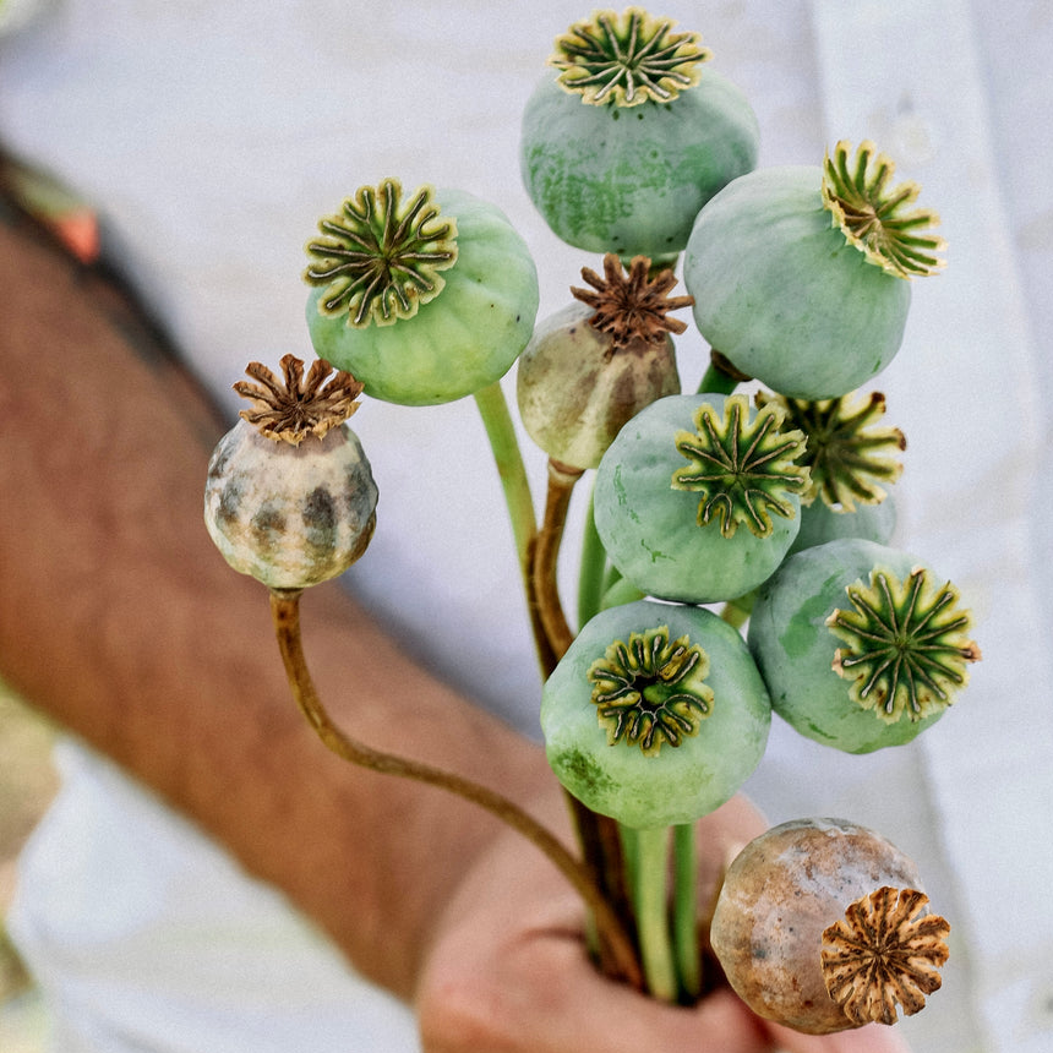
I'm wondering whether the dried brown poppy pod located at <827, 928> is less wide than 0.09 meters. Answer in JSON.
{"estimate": true}
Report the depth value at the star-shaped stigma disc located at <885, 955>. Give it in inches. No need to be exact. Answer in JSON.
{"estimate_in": 17}
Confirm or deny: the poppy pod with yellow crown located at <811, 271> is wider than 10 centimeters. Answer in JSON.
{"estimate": false}
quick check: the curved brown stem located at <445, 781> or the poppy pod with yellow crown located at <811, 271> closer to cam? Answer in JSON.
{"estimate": "poppy pod with yellow crown"}
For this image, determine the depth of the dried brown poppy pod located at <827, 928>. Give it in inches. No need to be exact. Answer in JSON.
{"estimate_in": 17}
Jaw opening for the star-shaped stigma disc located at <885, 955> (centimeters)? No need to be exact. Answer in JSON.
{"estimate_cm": 3}
